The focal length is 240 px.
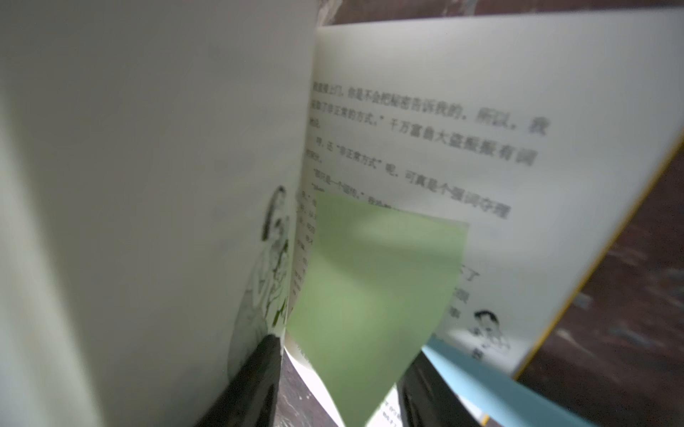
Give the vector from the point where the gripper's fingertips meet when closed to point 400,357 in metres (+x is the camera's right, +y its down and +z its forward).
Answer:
(0.024, 0.002, -0.003)

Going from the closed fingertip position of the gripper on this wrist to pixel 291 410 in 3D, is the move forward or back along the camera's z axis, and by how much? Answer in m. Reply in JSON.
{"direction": "forward", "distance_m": 0.141}

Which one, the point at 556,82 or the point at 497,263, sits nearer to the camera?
the point at 556,82

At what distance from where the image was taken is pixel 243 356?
0.274 feet

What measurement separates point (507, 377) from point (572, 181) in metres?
0.068

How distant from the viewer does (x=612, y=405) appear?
70 millimetres

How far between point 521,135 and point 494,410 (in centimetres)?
8.7

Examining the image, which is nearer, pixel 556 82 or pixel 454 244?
pixel 556 82

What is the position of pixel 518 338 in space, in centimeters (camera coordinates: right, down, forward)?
(6.4, 4.2, 8.4)

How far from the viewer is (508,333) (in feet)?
0.280

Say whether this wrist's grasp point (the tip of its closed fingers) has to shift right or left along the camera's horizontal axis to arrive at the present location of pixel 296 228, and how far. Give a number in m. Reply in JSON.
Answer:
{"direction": "left", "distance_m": 0.022}

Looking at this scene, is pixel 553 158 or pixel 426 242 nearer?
pixel 553 158

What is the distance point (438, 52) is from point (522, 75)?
0.026 meters

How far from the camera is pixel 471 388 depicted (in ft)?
0.286

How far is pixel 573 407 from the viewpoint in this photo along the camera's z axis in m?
0.077

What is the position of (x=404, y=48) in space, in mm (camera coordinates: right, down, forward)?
(24, -54, 86)

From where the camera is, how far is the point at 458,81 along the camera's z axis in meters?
0.076

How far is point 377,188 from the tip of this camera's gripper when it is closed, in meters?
0.063

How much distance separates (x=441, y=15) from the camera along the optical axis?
0.078 m

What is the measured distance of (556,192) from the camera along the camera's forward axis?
67mm

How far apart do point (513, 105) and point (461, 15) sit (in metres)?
0.031

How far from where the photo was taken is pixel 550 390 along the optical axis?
0.081m

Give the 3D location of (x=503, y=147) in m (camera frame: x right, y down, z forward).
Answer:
(0.050, -0.017, 0.071)

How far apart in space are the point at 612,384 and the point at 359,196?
0.320ft
